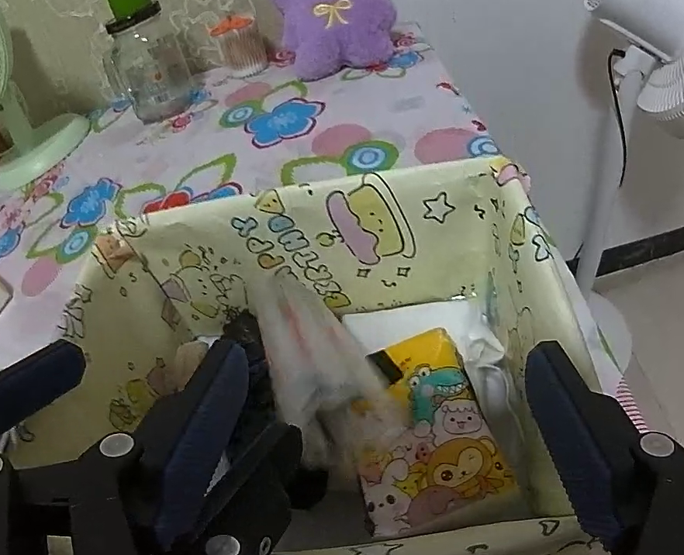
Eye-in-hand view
**Question:** What's the distance to the surface at [606, 283] from the camera position?
[1] 1083 mm
[2] 1650 mm
**Answer:** 1

**Question:** What's the distance to the surface at [420, 339] from the camera position?
[1] 737 mm
[2] 1500 mm
[3] 362 mm
[4] 178 mm
**Answer:** 4

**Question:** What's the distance to the surface at [116, 227] from the camera position?
[1] 332 mm
[2] 215 mm
[3] 511 mm
**Answer:** 2

**Question:** What's the distance to the surface at [314, 366] from the camera position?
[1] 84 mm
[2] 39 mm
[3] 18 mm
[4] 180 mm
**Answer:** 4

**Question:** What's the distance to the surface at [62, 261] from the camera position?
[1] 387 mm
[2] 816 mm
[3] 184 mm
[4] 87 mm
**Answer:** 1

**Question:** What's the distance to the surface at [487, 143] from the camera position?
[1] 169 mm
[2] 248 mm
[3] 365 mm
**Answer:** 3

